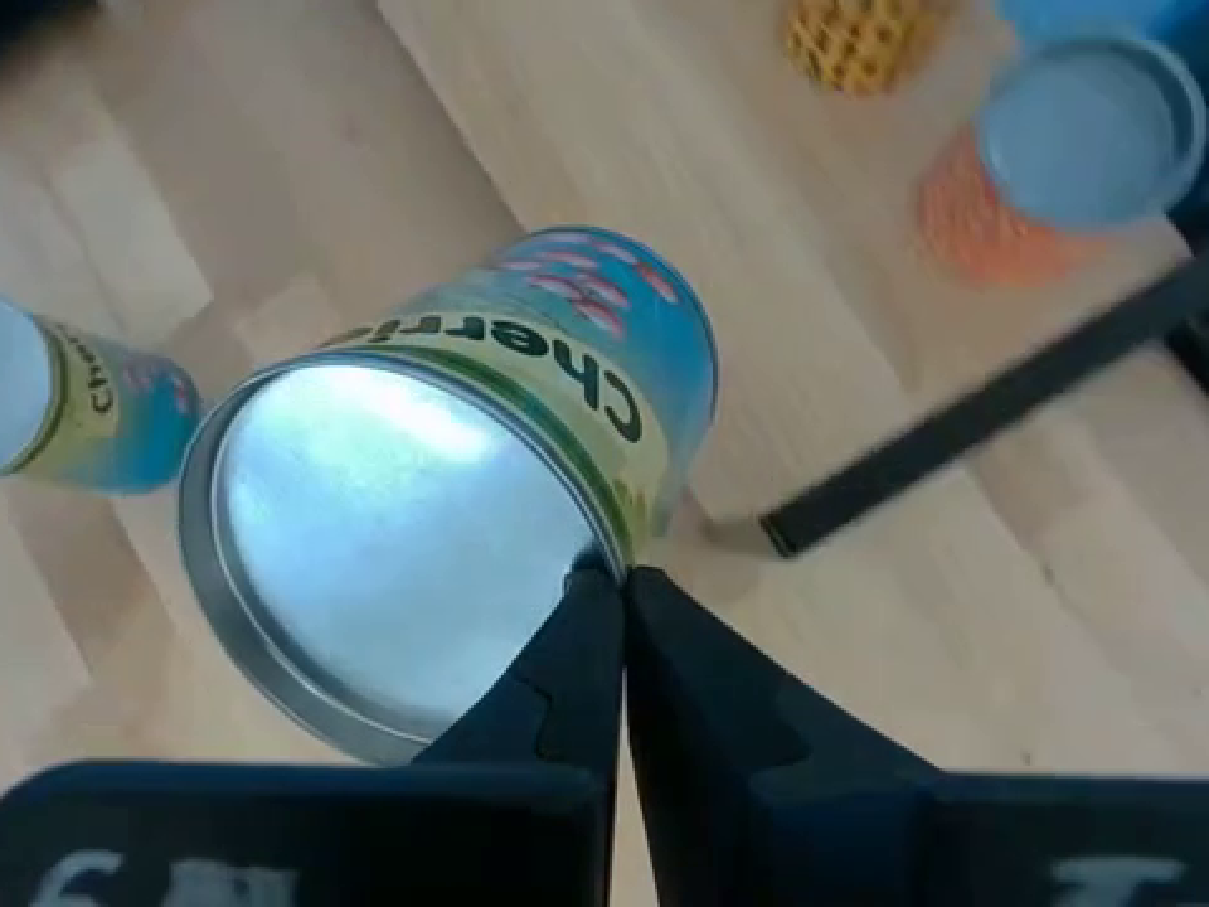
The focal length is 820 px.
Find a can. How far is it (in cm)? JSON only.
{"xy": [31, 401], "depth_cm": 29.0}
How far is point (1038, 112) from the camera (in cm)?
25.1
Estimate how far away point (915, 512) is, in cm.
33.5
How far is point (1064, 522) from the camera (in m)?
0.33
